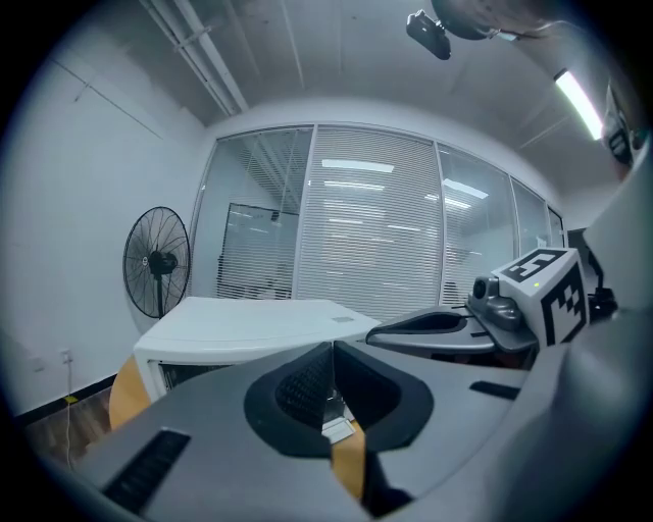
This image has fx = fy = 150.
Q1. Camera-to-microwave near (240, 328) range?
A1. Roughly 0.210 metres from the viewpoint.

Q2. Give me the range from the camera to the spot at pixel (451, 207).
A2. Close to 1.003 metres.

Q3. Report the depth value at the spot at pixel (372, 321).
A3. Estimated at 0.321 metres.

Q4. Is the spot at pixel (443, 346) more distant from the camera than 0.2 metres? Answer yes or no.
A4. No

Q5. What is the distance between the camera and the spot at pixel (382, 318)?
A5. Somewhere near 1.011 metres.

